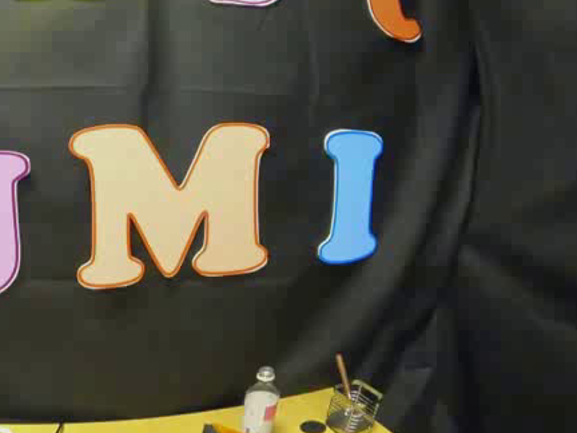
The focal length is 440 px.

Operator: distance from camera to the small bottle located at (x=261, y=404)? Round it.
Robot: Around 0.66 metres.
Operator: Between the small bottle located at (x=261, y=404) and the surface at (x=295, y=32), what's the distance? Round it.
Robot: Around 0.81 metres.
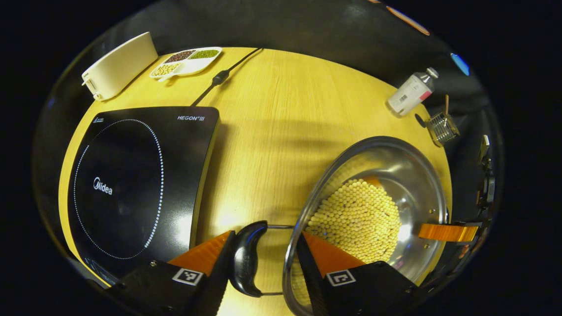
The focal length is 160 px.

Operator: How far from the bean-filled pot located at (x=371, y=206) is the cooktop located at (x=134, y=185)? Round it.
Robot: Around 0.29 metres.
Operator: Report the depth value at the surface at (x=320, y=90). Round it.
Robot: Around 0.27 metres.
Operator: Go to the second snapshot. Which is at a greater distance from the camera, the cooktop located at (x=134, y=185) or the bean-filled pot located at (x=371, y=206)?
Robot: The bean-filled pot.
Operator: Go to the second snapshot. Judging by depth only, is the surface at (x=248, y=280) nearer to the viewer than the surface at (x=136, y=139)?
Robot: Yes.
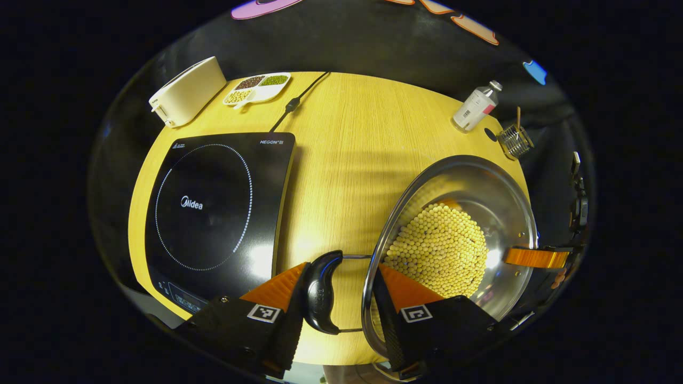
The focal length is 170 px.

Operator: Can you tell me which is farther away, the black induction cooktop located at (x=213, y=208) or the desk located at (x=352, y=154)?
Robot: The desk.
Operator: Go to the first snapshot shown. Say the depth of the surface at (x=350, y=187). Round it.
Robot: Around 0.89 metres.
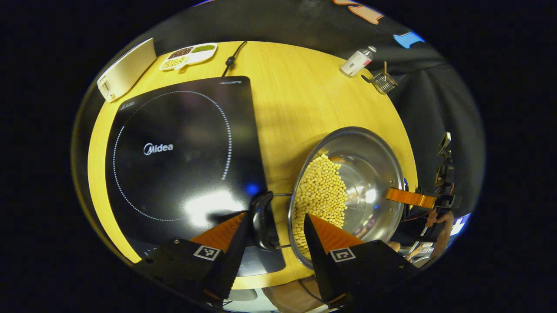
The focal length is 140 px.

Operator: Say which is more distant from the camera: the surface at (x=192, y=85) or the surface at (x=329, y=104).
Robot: The surface at (x=329, y=104).
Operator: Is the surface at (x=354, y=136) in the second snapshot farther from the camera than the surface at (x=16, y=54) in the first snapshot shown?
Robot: No.
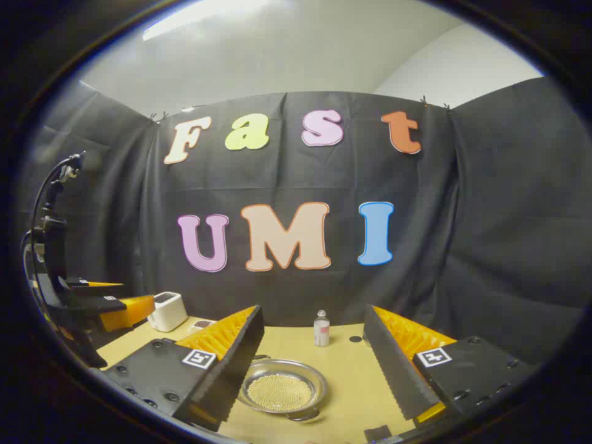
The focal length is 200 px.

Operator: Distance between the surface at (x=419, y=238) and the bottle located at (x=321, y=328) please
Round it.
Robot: Around 0.62 metres.
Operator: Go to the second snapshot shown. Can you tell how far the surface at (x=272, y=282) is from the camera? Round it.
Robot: Around 0.13 metres.
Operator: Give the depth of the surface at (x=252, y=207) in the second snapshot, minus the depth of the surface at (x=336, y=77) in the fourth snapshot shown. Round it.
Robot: -0.16 metres.
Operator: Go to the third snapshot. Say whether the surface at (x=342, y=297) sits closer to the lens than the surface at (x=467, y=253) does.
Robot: No.
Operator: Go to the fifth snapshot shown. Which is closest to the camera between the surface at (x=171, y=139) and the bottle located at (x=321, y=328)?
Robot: The bottle located at (x=321, y=328).
